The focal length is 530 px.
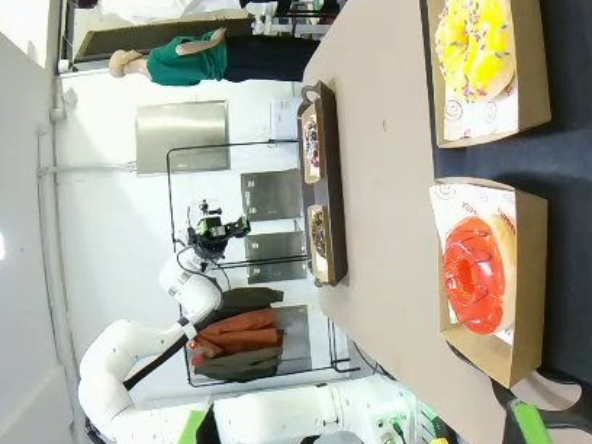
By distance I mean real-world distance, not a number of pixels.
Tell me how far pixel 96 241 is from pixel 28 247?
757 mm

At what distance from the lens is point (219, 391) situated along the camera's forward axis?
421.7 cm

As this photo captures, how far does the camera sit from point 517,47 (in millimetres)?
312

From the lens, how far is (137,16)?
2.193 m

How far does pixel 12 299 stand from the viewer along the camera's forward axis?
9.745 ft

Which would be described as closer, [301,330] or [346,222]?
[346,222]

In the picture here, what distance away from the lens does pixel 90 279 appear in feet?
13.179

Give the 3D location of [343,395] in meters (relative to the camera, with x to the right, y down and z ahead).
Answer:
(0.096, 0.365, 1.067)

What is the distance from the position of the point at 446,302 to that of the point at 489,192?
0.434ft

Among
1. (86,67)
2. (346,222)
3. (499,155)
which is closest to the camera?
(499,155)

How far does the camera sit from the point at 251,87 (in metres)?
4.236

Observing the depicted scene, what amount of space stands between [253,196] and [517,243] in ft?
12.895

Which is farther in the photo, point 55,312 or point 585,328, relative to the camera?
point 55,312

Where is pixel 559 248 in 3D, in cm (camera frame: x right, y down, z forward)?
(17.7, 1.6, 32.4)

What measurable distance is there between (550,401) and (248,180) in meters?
3.955

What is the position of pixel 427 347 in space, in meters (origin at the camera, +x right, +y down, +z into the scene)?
(0.152, 0.146, 0.588)

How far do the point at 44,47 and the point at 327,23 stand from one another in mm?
2143

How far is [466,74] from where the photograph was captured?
0.374 m

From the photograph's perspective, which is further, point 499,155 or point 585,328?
point 499,155

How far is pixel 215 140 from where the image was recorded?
4191 millimetres

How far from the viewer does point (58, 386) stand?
348.0 cm

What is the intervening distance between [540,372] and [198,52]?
268.6 cm

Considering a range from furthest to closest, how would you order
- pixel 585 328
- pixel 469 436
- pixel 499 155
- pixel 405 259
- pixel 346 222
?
pixel 346 222, pixel 405 259, pixel 469 436, pixel 499 155, pixel 585 328
